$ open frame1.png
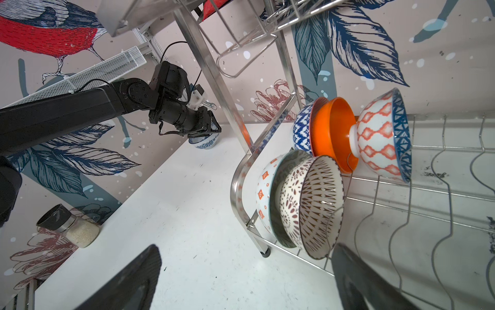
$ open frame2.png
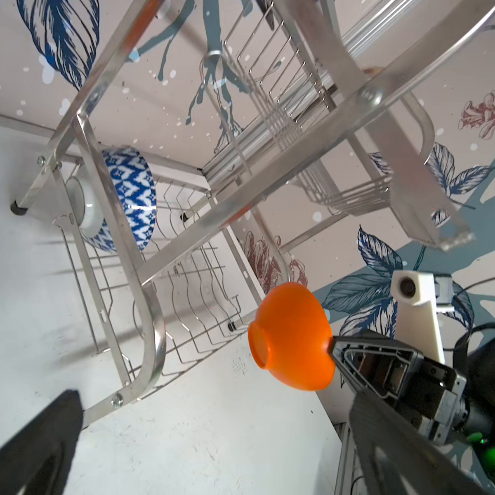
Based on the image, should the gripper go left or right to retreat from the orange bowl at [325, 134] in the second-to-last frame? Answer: left
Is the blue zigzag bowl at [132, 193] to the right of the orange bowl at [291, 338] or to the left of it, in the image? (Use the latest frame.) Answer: left
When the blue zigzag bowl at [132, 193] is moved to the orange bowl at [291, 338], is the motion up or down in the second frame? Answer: down
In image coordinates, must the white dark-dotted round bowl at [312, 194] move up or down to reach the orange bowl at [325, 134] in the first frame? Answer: up
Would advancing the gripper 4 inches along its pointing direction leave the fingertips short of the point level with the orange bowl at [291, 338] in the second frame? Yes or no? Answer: yes
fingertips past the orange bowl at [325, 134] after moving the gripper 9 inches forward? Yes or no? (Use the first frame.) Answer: yes
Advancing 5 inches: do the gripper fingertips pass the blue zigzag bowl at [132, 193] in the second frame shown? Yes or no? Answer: no
